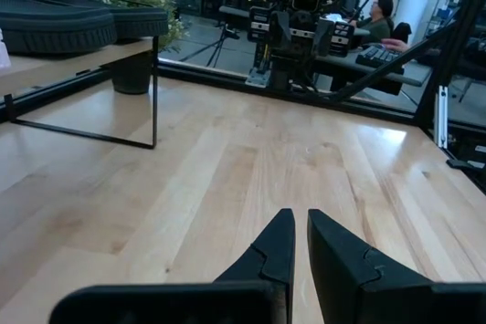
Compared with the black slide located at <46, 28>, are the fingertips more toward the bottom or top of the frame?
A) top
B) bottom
B) bottom
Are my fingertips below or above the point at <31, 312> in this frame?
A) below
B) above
B) above
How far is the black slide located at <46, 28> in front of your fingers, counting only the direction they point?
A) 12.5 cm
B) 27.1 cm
A) 12.5 cm
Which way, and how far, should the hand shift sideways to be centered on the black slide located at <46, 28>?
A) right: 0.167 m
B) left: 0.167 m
B) left: 0.167 m
